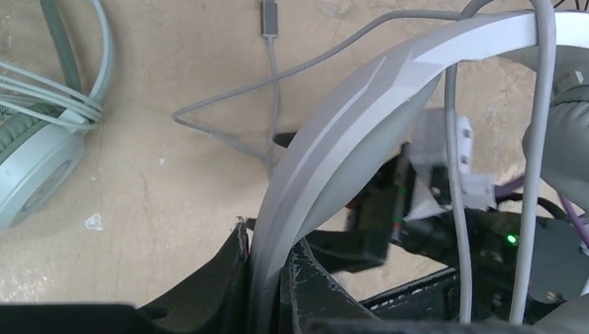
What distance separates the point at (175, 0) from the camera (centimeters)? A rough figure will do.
I'd say 41 centimeters.

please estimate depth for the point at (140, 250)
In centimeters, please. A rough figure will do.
That's 42 centimeters.

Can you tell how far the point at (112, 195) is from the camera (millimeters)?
Roughly 406 millimeters from the viewpoint.

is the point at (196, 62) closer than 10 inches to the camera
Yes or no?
no

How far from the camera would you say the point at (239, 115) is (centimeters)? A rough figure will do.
Approximately 45 centimeters.

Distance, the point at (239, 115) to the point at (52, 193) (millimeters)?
190 millimeters or so.

